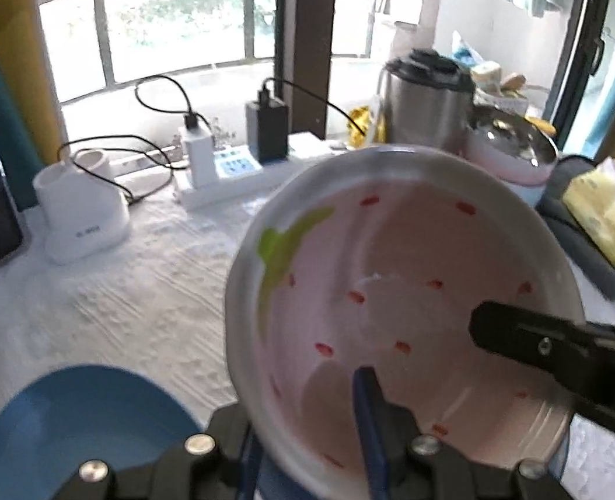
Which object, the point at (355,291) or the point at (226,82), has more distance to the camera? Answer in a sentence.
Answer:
For the point at (355,291) versus the point at (226,82), the deeper object is the point at (226,82).
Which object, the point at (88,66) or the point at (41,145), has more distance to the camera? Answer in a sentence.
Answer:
For the point at (88,66) versus the point at (41,145), the deeper object is the point at (88,66).
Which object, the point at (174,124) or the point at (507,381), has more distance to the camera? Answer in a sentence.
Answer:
For the point at (174,124) versus the point at (507,381), the deeper object is the point at (174,124).
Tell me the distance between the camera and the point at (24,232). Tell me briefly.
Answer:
The point at (24,232) sits 332 mm from the camera.
